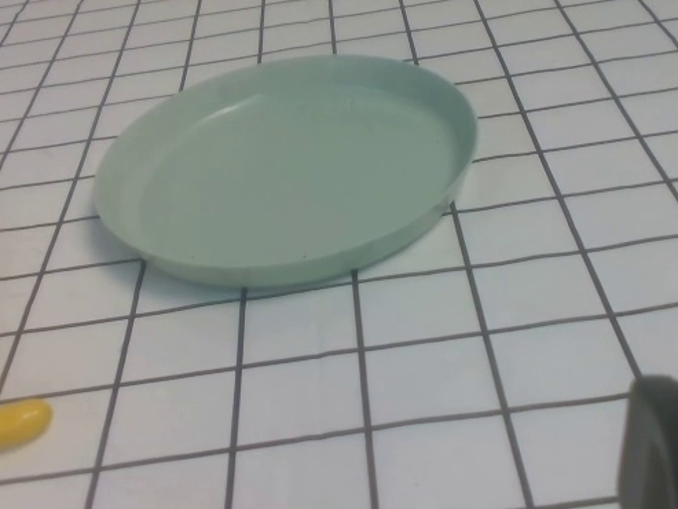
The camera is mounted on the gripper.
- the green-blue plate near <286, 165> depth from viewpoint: 43.9 centimeters
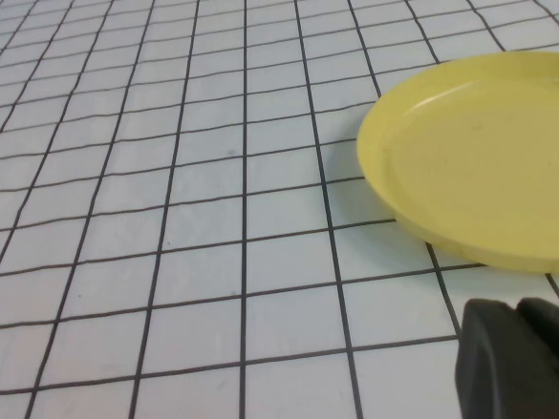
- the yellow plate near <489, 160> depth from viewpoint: 32.9 centimeters
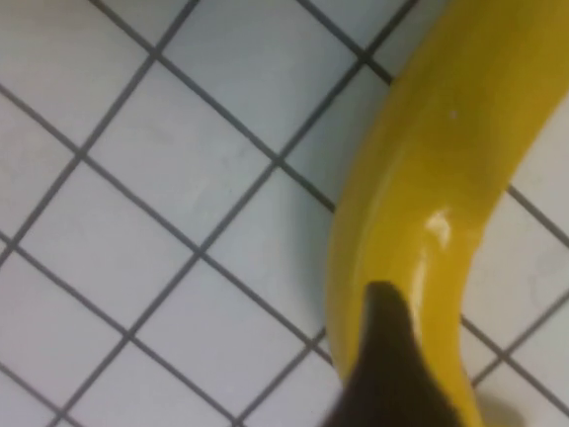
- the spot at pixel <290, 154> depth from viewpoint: 19.8 centimeters
